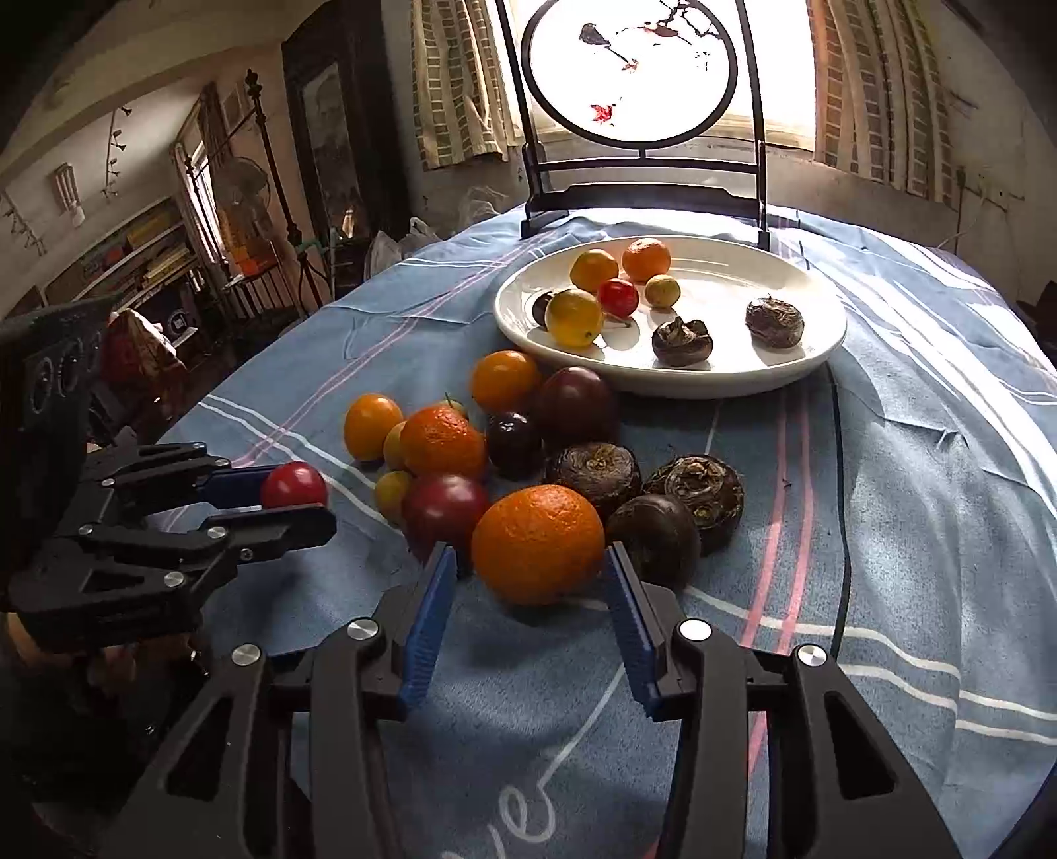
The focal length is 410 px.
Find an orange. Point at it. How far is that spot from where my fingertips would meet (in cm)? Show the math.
Where the fingertips would meet: at (534, 562), depth ≈ 12.9 cm
Orange: at (537, 544), depth ≈ 12.1 cm
Forward = object depth - fingertip depth = 12.1 - 12.9 = -0.8 cm
Right of the fingertips ≈ 0.1 cm
Down from the fingertips ≈ -0.8 cm
Total distance = sqrt(forward^2 + right^2 + down^2) = sqrt((-0.8)^2 + 0.1^2 + (-0.8)^2) = 1.1 cm
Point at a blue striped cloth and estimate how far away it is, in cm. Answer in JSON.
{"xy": [530, 750], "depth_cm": 9.3}
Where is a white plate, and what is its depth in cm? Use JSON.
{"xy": [721, 275], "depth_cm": 31.8}
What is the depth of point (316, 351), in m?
0.36
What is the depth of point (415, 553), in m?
0.15
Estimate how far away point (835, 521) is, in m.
0.14
